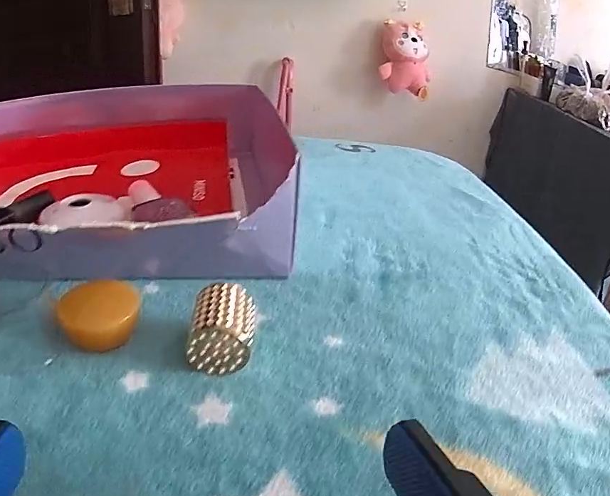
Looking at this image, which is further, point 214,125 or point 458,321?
point 214,125

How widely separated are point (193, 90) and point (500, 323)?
0.308 meters

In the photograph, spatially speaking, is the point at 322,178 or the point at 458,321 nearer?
the point at 458,321

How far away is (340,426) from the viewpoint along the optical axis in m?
0.148

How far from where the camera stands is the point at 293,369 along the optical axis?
6.73 inches

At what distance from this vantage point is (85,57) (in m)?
0.896

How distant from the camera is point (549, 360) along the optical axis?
0.192 metres

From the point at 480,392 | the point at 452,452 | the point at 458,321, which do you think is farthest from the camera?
the point at 458,321

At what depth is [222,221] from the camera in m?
0.193

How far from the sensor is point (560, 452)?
0.142 metres

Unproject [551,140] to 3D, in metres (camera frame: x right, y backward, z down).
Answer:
(0.738, -1.110, -0.324)

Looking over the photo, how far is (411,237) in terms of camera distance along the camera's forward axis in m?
0.287

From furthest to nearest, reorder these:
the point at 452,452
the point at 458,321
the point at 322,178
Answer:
the point at 322,178 > the point at 458,321 > the point at 452,452

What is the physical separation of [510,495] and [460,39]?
1.437 m

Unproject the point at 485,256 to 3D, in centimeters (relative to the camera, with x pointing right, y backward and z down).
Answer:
(12.5, -28.1, 0.3)

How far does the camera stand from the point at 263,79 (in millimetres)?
1247

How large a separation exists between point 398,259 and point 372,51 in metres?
1.171

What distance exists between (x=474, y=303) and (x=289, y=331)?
0.355 feet

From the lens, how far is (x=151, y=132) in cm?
36.6

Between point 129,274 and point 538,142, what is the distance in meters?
1.311

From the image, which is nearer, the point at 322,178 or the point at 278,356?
the point at 278,356

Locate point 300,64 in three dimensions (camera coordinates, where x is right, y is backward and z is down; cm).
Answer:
(1.0, -124.1, -55.1)
